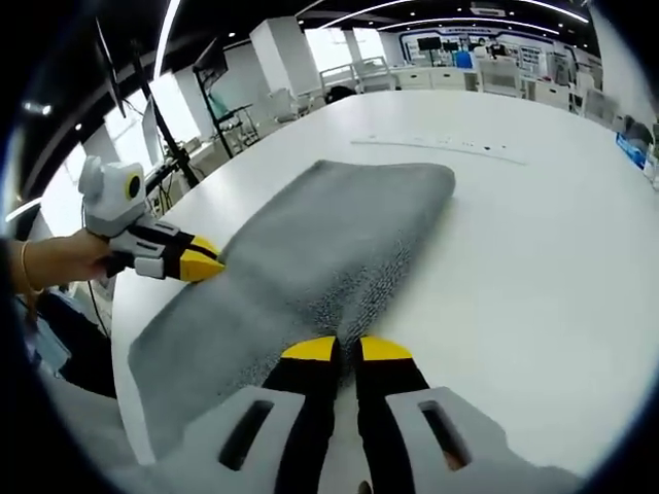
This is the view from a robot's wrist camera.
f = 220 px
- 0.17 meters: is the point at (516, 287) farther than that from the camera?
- Nope
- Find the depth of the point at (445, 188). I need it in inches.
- 6.9 inches, roughly.
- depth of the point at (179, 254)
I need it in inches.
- Estimated at 6.6 inches.
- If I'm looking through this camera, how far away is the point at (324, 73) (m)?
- That's 2.339 meters.
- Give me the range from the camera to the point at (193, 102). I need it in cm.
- Roughly 308.6 centimeters from the viewpoint.
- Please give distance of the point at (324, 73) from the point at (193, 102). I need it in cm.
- 302.8 centimeters
